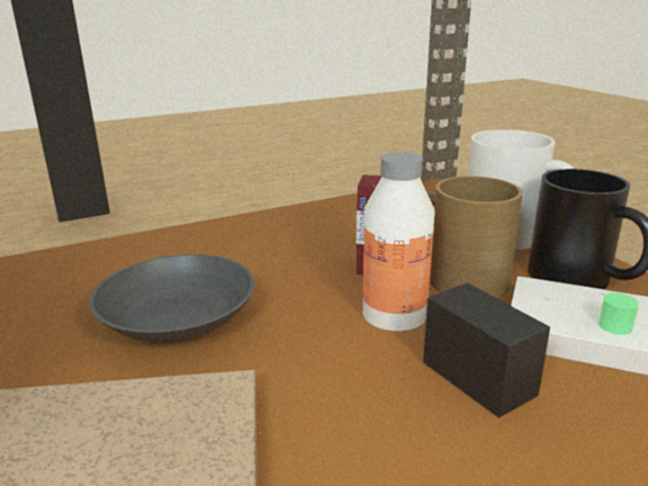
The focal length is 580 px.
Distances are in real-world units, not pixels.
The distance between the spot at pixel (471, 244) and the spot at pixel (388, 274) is 84 millimeters.
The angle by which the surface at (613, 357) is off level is 90°.
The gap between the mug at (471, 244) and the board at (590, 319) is 7 millimeters.
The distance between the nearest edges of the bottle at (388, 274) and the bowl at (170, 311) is 87 millimeters.
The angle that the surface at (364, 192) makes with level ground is 90°.
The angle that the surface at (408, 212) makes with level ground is 63°.
